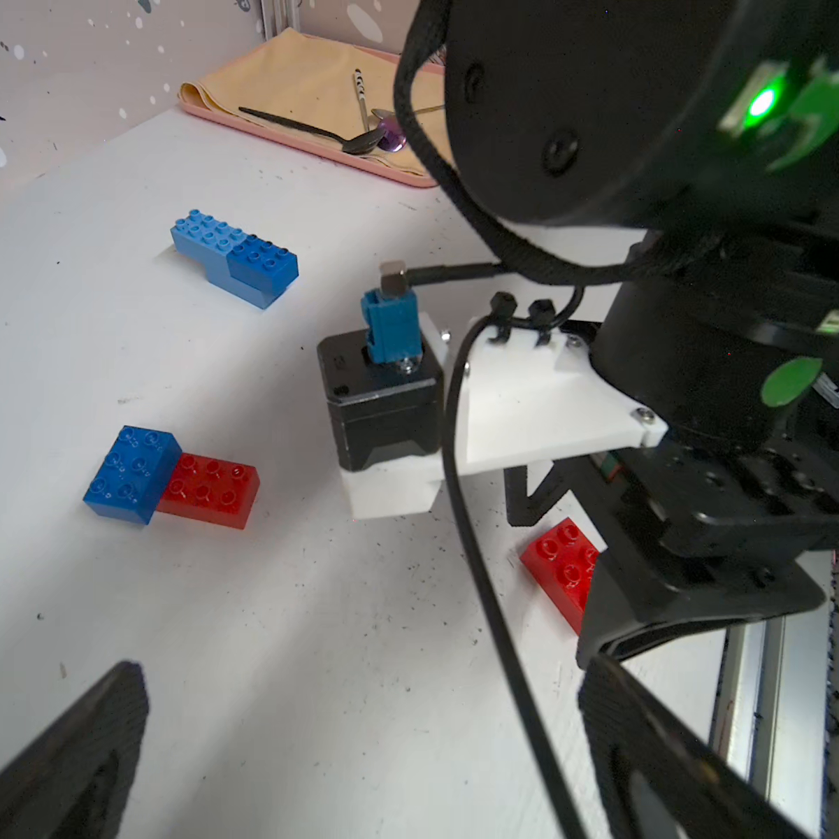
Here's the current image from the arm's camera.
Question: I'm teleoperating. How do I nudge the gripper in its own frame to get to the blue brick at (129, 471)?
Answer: left: 131 mm; down: 63 mm; forward: 164 mm

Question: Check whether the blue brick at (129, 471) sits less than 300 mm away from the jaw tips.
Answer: yes

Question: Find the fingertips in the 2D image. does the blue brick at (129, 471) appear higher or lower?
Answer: higher

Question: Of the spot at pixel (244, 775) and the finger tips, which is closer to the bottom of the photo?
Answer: the spot at pixel (244, 775)

